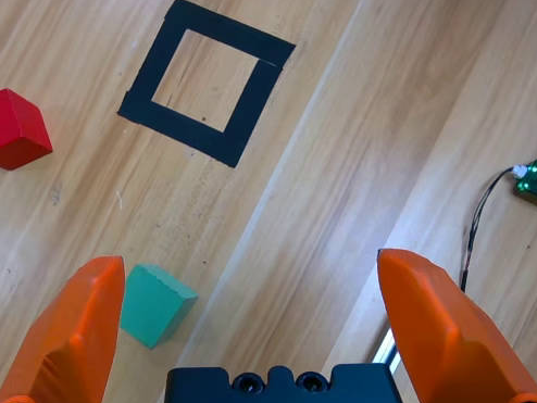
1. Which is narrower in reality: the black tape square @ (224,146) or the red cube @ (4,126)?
red cube
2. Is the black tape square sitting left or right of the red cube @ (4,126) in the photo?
right
